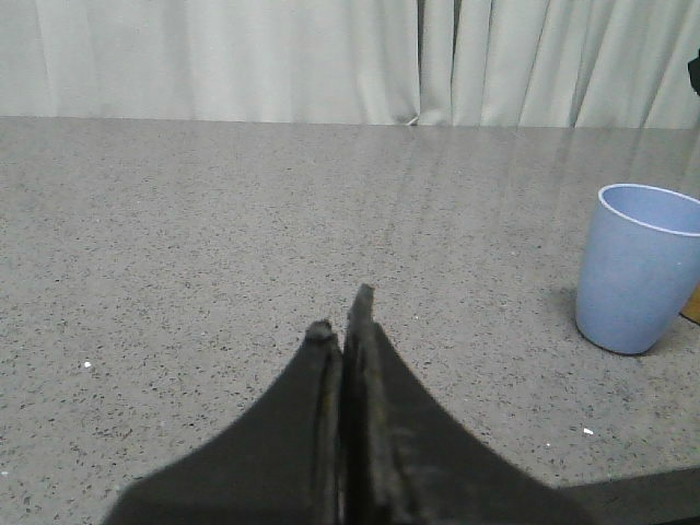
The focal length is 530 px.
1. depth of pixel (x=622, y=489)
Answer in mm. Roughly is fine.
Somewhere near 290mm.
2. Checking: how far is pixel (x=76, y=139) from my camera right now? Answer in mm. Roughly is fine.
It's 674mm away.
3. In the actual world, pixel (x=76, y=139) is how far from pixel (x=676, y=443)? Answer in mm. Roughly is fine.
Around 687mm.
